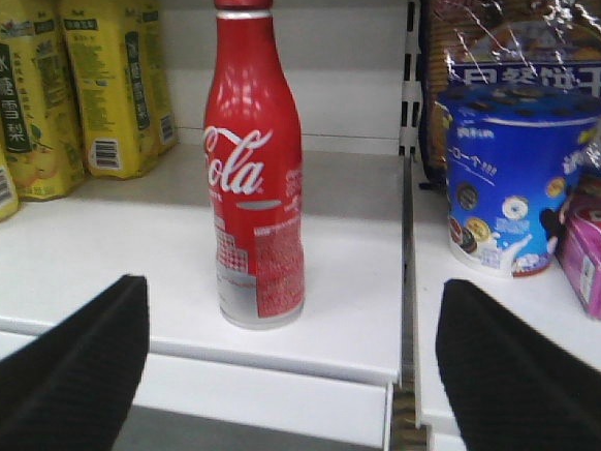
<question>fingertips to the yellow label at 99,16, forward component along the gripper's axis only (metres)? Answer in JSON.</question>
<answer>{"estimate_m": 0.375}</answer>
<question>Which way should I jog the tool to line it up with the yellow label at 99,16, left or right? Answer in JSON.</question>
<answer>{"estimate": "left"}</answer>
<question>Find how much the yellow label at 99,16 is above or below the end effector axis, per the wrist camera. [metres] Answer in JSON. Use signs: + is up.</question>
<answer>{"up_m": 0.049}</answer>
